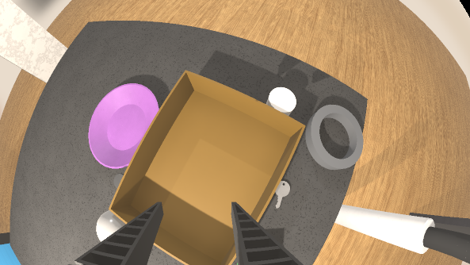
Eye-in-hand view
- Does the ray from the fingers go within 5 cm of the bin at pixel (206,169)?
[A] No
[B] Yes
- [B] Yes
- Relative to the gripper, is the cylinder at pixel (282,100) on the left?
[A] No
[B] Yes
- [A] No
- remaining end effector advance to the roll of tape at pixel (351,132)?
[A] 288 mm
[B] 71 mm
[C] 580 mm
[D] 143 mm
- [D] 143 mm
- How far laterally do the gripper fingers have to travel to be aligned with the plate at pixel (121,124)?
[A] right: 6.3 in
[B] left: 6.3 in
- [B] left: 6.3 in
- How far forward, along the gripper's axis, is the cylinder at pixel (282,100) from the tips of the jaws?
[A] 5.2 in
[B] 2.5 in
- [A] 5.2 in
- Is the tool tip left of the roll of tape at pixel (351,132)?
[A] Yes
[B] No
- [A] Yes
